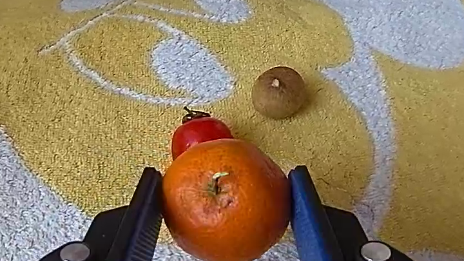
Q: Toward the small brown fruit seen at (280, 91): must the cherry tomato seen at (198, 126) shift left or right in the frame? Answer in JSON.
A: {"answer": "right"}
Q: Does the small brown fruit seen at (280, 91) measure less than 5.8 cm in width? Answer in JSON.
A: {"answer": true}
